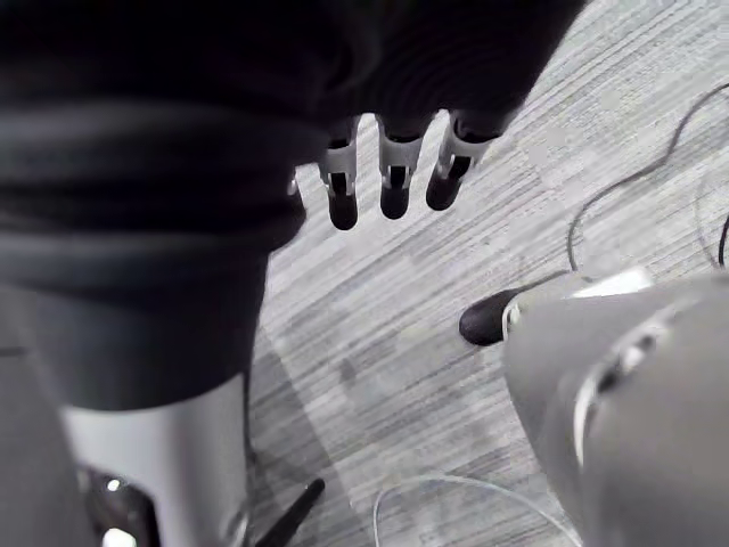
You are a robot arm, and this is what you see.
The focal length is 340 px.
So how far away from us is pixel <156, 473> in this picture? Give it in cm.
6.5 centimetres
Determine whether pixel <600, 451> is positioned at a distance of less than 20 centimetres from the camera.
yes
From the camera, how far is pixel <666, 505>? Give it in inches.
3.8 inches
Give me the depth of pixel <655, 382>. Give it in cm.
11.0 centimetres
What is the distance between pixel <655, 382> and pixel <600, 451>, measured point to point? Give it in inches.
1.2 inches
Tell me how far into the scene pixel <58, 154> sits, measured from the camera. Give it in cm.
4.3 centimetres
